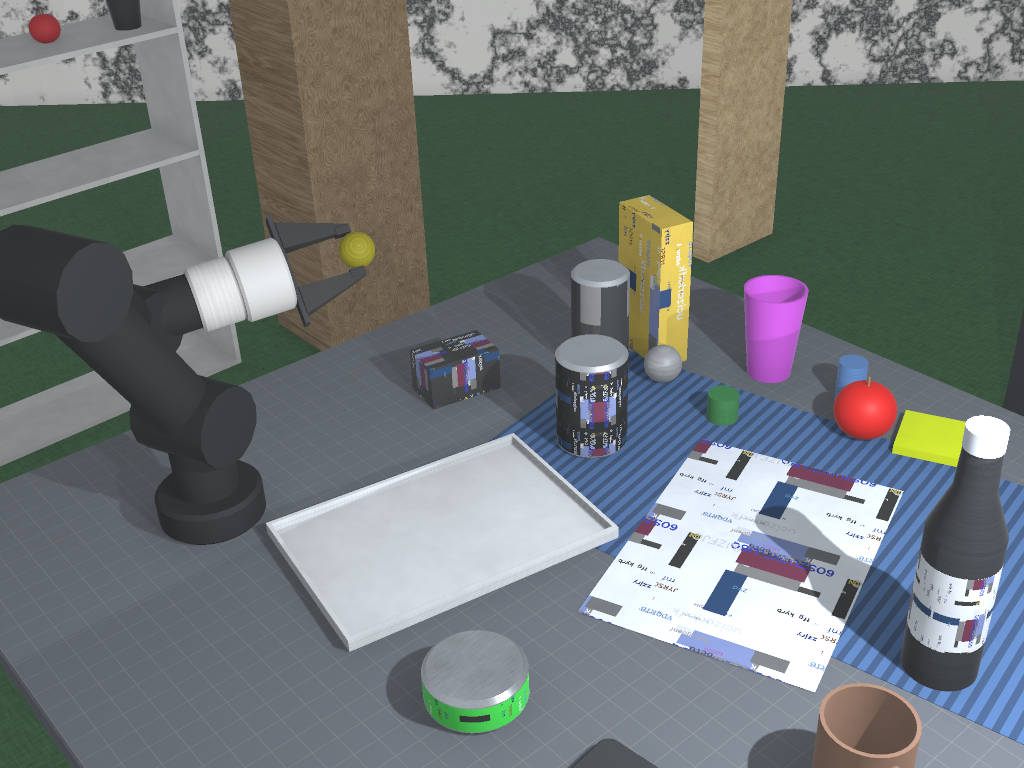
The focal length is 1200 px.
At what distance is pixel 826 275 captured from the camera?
10.429 feet

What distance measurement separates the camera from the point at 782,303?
4.223 ft

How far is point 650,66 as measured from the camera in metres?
4.516

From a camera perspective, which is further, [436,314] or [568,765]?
[436,314]

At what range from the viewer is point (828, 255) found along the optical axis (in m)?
3.281

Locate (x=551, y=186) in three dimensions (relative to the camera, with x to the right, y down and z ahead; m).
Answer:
(0.125, -0.623, 3.773)

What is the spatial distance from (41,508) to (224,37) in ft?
11.990

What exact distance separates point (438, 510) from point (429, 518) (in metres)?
0.015

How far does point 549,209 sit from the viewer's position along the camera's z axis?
11.872 ft

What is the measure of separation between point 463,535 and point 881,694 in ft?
1.390

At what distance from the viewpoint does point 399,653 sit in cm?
100.5

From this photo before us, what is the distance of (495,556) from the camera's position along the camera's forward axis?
1.103m

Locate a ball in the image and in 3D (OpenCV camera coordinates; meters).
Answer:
(356, 249), at (-0.167, -0.144, 1.283)

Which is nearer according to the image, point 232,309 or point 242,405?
point 242,405

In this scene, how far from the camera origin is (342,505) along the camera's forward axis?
3.859 ft

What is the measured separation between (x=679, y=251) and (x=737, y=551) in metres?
0.370

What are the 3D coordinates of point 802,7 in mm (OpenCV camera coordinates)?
(1065, -1380, 4387)

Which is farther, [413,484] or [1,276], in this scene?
[413,484]
